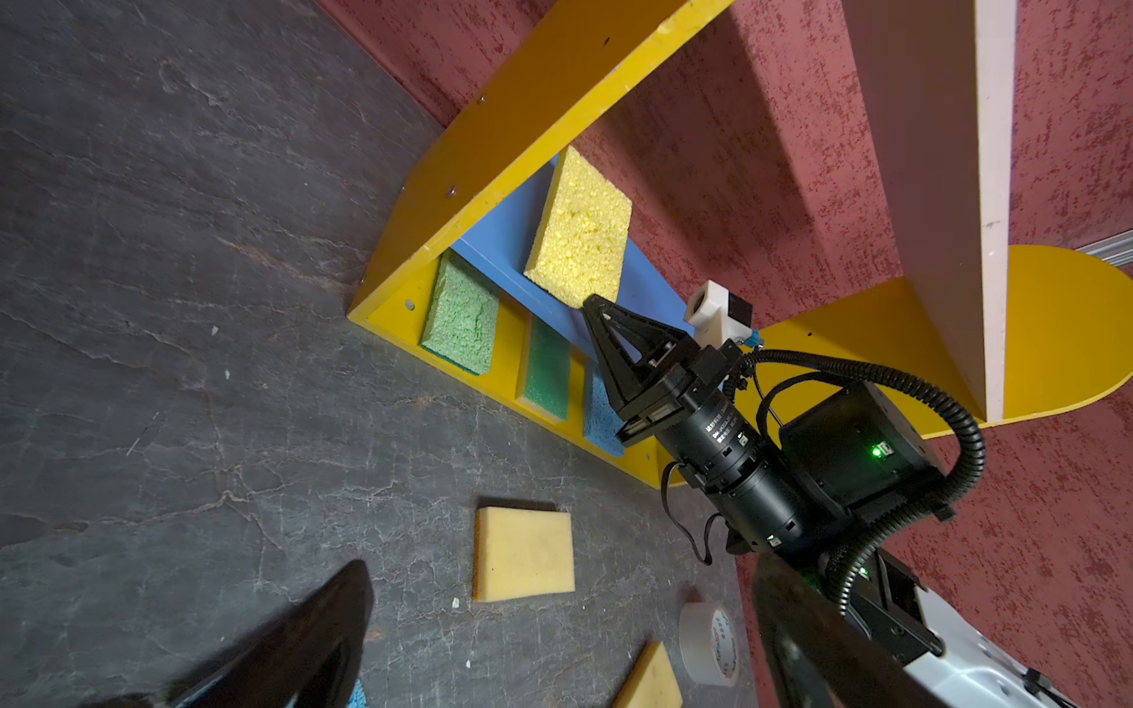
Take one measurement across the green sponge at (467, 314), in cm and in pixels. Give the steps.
Actual span ~ 7.3 cm
Opposite edges: (430, 305), (497, 321)
Apparent span = sqrt((497 - 430)**2 + (321 - 305)**2) = 69 px
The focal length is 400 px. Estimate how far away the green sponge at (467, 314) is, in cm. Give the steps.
Depth = focal length * actual span / apparent span = 400 * 7.3 / 69 = 42.3 cm
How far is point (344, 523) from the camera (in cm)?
28.6
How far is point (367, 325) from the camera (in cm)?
34.4
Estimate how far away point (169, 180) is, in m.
0.273
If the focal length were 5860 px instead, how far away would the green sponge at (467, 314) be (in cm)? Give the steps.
Depth = focal length * actual span / apparent span = 5860 * 7.3 / 69 = 620.0 cm
